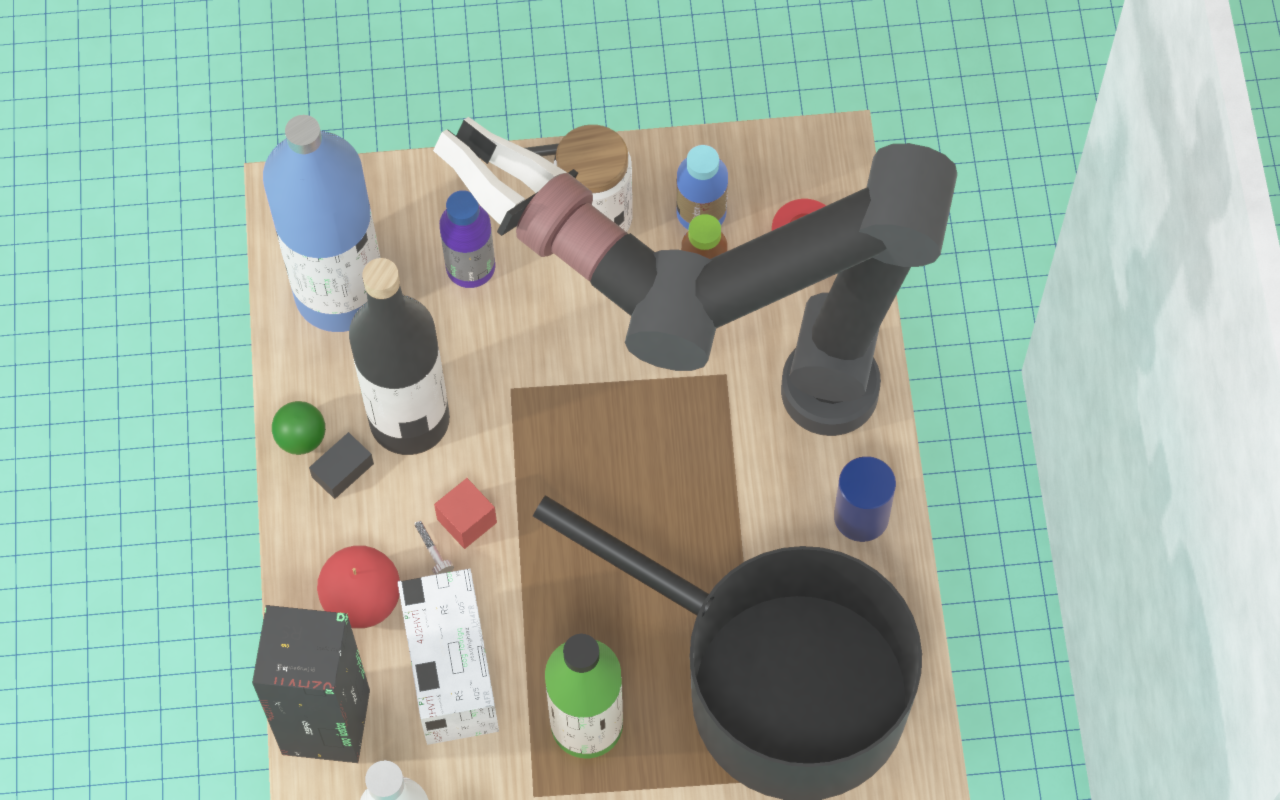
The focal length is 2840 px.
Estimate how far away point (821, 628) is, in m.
2.568
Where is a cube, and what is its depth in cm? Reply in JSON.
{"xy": [465, 513], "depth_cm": 257.9}
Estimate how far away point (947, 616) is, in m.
3.308
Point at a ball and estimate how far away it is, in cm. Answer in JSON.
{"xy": [298, 427], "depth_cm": 260.6}
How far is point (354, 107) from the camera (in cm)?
359.0
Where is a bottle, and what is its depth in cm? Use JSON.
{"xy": [398, 365], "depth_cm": 247.1}
